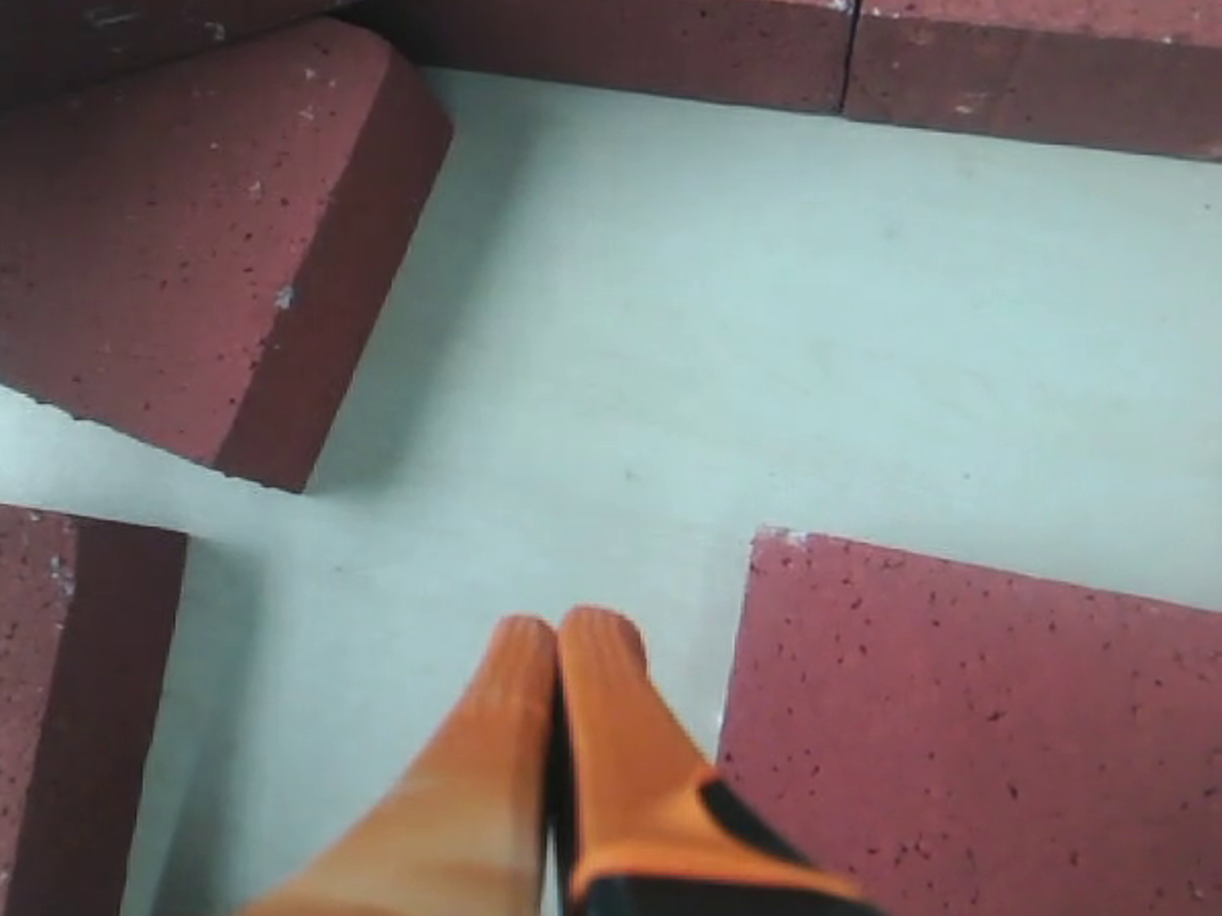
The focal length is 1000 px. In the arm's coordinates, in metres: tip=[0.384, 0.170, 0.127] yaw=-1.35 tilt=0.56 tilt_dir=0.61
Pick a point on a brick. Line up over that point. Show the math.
Brick: at (176, 264)
Spot straight below the gripper: (682, 628)
Error right in the image ≈ -0.123 m
Error up in the image ≈ 0.090 m
Image right, in the arm's axes = (cos(yaw), sin(yaw)) = (cos(-1.35), sin(-1.35)) = (0.219, -0.976)
Image up, in the arm's axes = (-sin(yaw), cos(yaw)) = (0.976, 0.219)
Move = error right * image right + error up * image up = -0.123 * (0.219, -0.976) + 0.090 * (0.976, 0.219) = (0.061, 0.140) m
Target = tip + move = (0.384, 0.170) + (0.061, 0.140) = (0.445, 0.310) m
Distance to move = sqrt(0.061^2 + 0.140^2) = 0.153 m
Lined up already (within 0.02 m)? 0.153 >= 0.02, so no
